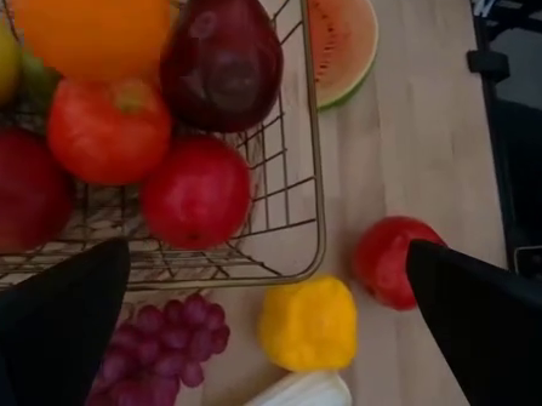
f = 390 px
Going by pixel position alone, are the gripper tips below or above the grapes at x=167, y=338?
above
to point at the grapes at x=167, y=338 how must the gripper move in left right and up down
5.9 cm to the left, 12.8 cm down
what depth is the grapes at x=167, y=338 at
~26.4 cm
